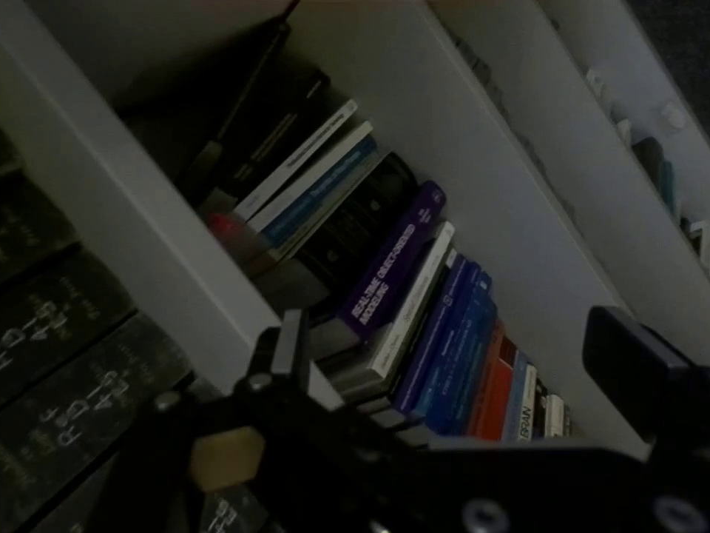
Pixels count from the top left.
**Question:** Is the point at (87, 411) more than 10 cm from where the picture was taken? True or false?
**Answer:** true

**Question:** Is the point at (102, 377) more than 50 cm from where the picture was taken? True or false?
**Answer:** false

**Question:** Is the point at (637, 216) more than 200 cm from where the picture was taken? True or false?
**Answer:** false

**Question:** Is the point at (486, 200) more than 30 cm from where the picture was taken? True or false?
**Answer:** true

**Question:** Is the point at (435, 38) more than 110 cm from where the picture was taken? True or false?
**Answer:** false

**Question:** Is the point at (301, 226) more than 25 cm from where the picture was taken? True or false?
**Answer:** true

